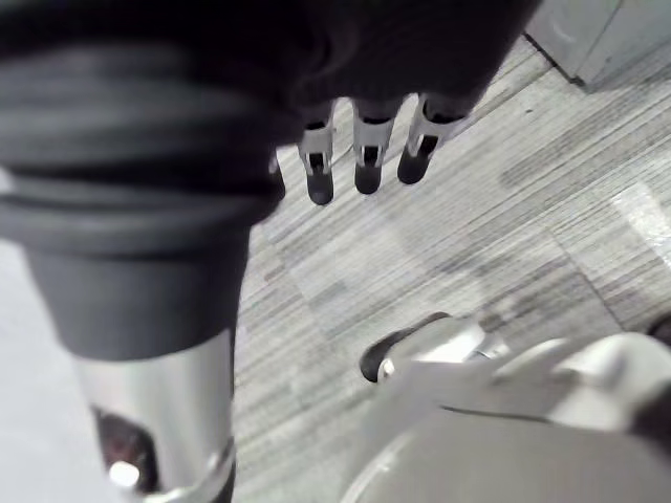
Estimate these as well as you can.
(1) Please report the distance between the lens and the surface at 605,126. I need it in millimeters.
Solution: Approx. 500 mm
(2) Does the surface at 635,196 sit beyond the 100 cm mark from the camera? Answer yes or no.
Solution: No
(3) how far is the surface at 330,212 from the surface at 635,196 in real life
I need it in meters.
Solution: Approx. 0.497 m
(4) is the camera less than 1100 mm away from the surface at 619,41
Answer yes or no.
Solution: Yes
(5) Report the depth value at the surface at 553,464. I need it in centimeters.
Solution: Approx. 12.2 cm
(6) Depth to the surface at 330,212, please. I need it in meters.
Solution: Approx. 0.660 m
